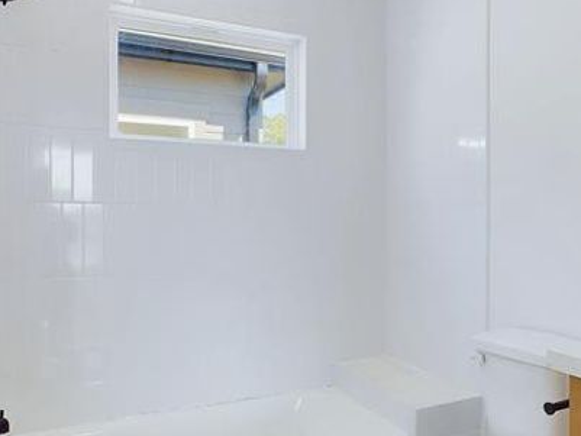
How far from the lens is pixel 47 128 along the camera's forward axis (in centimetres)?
257

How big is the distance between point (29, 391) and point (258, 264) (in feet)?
3.47

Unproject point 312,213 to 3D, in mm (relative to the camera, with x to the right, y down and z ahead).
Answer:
(130, -11, 2964)

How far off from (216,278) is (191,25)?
113cm

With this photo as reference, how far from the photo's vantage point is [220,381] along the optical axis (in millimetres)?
2777

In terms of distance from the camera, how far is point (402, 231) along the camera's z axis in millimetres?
2955

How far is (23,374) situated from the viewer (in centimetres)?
249

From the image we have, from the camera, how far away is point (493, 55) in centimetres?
235

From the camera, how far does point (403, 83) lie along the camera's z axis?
2.96 meters

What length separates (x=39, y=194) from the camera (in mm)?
2549

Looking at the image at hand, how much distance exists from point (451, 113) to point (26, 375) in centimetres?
204

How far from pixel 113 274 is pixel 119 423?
0.62m

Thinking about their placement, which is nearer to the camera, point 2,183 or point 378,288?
point 2,183

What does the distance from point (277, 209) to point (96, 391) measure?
3.64 ft

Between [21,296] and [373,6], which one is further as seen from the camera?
[373,6]

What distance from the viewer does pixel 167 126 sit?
2.84 meters

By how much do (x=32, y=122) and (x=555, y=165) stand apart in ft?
6.52

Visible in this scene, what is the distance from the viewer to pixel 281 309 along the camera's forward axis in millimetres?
2898

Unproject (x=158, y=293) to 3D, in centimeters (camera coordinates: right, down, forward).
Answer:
(-54, 34, 270)

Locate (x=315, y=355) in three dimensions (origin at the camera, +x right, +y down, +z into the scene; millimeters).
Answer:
(141, 688, 2938)

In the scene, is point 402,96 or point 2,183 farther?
point 402,96
